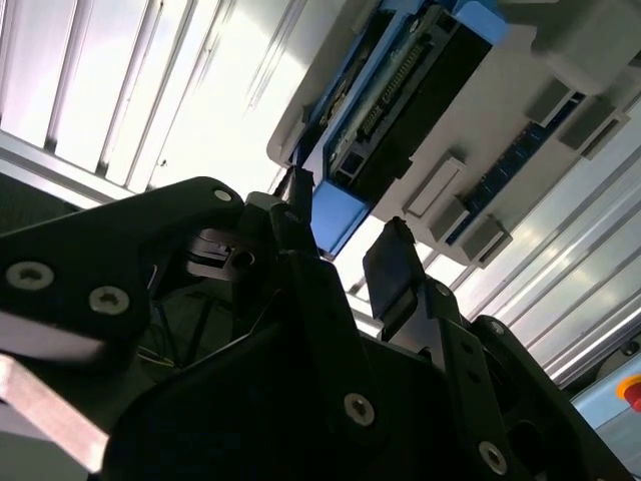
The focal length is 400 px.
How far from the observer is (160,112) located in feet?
0.96

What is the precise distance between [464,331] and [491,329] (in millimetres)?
20

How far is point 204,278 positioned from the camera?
0.337ft

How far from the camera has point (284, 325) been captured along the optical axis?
0.08 m

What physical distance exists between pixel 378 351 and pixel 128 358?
0.163 feet

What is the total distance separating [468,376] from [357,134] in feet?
0.30

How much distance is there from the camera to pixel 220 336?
1.39 metres

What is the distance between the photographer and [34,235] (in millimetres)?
68

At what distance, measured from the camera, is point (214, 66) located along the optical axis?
27.7 cm

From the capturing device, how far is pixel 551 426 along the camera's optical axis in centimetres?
9.0

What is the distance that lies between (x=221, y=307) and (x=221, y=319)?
4.3 cm

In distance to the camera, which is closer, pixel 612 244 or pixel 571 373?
pixel 612 244

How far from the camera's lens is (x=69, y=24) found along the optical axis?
0.861 feet

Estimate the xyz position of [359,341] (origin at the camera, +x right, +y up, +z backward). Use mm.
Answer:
(8, -20, -77)

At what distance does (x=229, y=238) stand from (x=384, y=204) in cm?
23.6

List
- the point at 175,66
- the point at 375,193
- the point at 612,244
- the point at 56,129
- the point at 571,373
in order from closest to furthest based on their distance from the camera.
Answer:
the point at 375,193 → the point at 175,66 → the point at 56,129 → the point at 612,244 → the point at 571,373

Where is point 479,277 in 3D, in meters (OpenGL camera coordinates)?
(0.151, -0.036, -0.372)

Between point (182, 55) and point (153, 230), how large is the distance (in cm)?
23.5

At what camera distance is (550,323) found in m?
0.40

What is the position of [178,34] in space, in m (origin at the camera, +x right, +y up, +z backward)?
(-0.094, 0.138, -0.266)

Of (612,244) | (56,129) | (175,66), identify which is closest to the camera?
(175,66)

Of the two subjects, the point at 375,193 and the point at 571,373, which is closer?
the point at 375,193

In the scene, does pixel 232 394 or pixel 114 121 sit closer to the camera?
pixel 232 394
